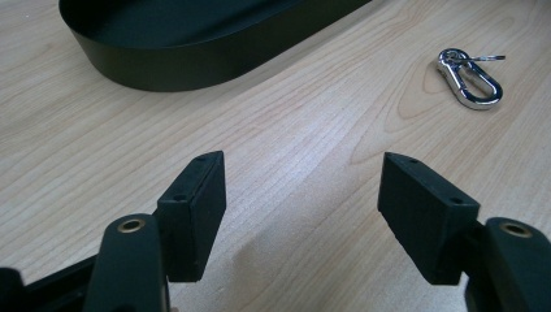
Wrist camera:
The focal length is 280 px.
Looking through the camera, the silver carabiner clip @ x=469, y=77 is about 0.177 m away.
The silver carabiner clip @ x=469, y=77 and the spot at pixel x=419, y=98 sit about 0.039 m from each other.
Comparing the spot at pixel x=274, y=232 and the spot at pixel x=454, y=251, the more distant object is the spot at pixel x=274, y=232.
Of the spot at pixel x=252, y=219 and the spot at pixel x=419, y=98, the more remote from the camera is the spot at pixel x=419, y=98.
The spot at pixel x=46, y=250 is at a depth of 0.121 m.
